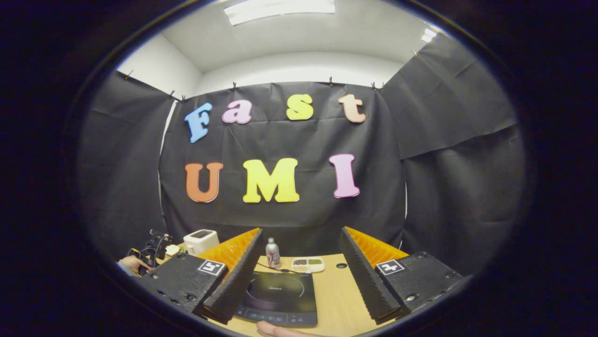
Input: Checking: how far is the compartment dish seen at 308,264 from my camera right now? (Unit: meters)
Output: Looks like 0.624 m.
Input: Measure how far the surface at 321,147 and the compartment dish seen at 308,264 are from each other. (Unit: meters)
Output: Roughly 0.810 m in a straight line.
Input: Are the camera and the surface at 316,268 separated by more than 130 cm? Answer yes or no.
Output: No.
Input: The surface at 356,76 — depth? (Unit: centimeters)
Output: It's about 124.9 cm away.
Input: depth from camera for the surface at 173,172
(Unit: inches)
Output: Approximately 35.8 in.
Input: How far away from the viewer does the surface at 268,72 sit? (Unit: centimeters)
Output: About 128.7 cm.
